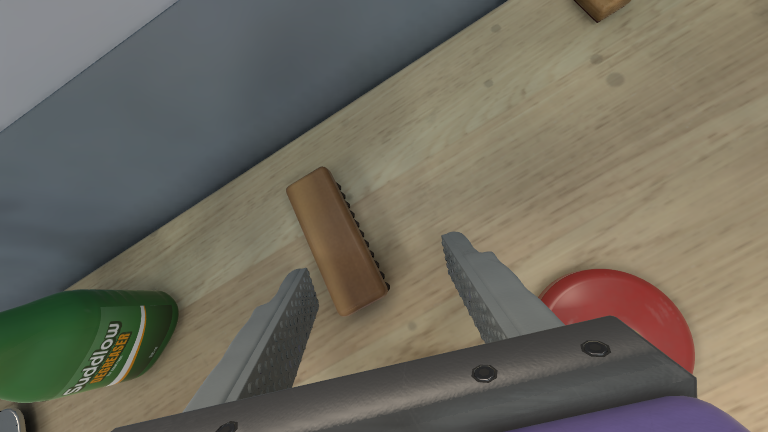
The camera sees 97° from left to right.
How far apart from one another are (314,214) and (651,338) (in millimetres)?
235

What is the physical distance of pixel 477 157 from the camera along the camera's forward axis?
279mm

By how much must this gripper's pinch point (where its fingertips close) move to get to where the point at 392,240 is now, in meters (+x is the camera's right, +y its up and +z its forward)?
(0.010, 0.009, 0.098)

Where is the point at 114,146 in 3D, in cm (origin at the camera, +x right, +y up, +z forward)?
(-19.5, 5.0, 24.5)

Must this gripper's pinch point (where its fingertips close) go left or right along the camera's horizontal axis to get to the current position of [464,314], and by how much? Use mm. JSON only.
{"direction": "right", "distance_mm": 63}

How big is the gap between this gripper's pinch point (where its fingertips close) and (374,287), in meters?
0.06

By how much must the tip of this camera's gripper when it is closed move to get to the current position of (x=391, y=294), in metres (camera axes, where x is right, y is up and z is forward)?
(0.009, -0.033, 0.088)

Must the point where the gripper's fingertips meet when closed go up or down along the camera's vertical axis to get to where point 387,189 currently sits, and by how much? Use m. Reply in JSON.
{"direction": "up", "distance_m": 0.053}

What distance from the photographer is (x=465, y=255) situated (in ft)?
0.47

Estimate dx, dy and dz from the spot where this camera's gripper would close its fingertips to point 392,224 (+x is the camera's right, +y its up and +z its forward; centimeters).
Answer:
(1.0, 2.3, 10.1)

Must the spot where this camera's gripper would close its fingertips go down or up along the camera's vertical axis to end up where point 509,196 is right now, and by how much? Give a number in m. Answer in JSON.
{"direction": "up", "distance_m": 0.045}

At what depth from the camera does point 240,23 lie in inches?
8.37

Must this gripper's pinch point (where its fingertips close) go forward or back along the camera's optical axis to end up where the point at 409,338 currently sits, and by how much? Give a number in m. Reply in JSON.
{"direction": "forward", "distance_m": 0.077}

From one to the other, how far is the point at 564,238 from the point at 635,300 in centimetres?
5.8

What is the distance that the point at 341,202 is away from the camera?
0.26m

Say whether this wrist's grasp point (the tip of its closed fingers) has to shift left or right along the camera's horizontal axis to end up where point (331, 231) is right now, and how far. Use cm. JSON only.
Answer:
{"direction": "left", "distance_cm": 3.7}

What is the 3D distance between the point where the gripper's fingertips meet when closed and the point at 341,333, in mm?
117

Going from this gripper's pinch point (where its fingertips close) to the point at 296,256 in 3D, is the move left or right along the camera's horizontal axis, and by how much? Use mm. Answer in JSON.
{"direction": "left", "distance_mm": 75}

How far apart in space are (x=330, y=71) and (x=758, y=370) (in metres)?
0.35

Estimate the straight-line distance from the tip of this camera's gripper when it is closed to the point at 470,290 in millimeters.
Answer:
66
